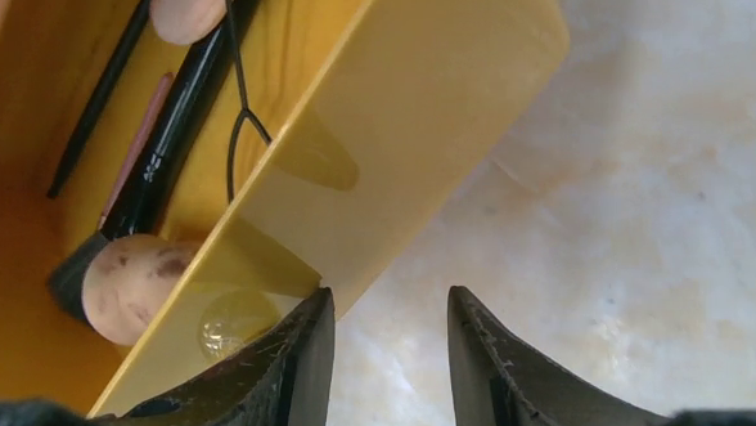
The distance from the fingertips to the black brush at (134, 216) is 0.137 m.
